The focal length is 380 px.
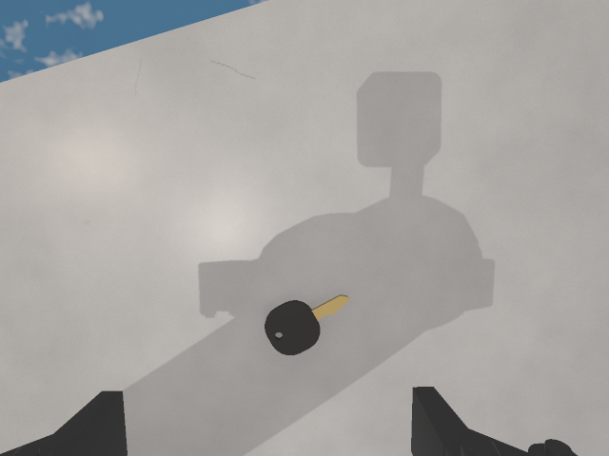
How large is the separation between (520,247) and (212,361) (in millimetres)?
166

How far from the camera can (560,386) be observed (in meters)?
0.20

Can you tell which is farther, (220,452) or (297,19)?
(220,452)

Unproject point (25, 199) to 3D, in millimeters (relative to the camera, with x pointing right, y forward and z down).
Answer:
(-136, 187, -14)

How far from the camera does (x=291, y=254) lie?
0.19m

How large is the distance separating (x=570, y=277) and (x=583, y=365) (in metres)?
0.05

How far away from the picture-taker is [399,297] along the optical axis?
19.4 centimetres

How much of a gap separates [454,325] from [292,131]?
12.7 cm

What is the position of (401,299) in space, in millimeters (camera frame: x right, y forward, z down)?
(49, 194, 36)

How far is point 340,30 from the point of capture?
0.18m

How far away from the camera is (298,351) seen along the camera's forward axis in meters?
0.19

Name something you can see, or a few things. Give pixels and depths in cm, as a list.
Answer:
- key [299,324]: 19.2 cm

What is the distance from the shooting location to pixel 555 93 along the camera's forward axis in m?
0.18

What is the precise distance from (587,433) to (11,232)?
31.4cm

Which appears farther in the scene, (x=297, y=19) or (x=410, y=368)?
(x=410, y=368)

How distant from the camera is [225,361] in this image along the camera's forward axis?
198mm

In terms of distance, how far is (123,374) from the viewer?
0.20 meters
